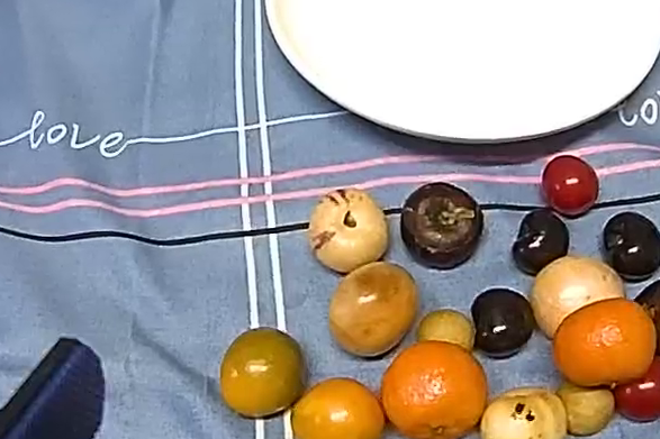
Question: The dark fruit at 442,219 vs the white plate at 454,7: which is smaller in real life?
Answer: the dark fruit

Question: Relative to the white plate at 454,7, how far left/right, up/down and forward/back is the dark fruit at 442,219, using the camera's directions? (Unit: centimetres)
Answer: 1.9 centimetres left, 13.0 centimetres down, 11.3 centimetres back

